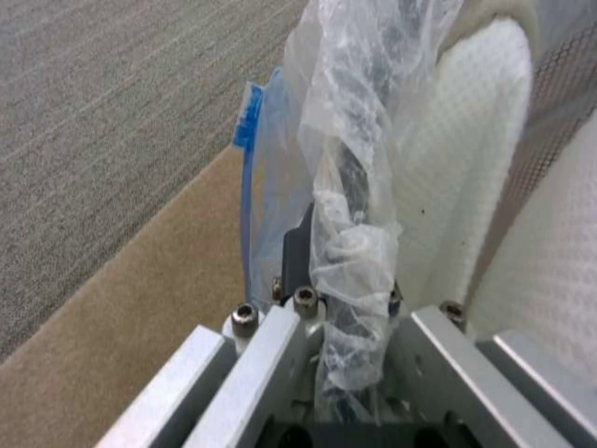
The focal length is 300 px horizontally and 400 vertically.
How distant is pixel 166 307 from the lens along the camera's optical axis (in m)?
0.411

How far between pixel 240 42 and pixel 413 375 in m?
0.716

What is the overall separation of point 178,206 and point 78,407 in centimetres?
23.4

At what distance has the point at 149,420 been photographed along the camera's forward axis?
2.47 inches

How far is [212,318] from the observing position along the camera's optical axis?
409 millimetres

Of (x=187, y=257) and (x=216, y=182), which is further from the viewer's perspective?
(x=216, y=182)

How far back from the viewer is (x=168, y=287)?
422mm

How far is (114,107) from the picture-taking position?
56.7 centimetres

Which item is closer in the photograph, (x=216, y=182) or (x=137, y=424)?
(x=137, y=424)

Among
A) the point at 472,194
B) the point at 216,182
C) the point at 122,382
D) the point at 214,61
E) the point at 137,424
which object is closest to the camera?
the point at 137,424

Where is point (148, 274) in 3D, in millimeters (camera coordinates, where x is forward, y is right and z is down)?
(427, -211, 54)

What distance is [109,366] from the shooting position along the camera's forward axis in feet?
1.220

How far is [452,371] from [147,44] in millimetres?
762

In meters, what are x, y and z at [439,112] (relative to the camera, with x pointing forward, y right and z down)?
(0.139, 0.065, -0.038)

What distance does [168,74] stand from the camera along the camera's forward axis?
0.623 meters

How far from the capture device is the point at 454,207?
0.512ft

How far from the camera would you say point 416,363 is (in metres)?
0.087

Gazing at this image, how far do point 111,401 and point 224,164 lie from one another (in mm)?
305

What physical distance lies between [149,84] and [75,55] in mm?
169

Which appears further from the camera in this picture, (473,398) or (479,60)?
(479,60)

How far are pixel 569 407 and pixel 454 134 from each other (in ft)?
0.333

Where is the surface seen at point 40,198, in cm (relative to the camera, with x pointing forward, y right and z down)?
(46.5, -39.7, -2.9)

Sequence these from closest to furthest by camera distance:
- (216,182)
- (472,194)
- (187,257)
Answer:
1. (472,194)
2. (187,257)
3. (216,182)
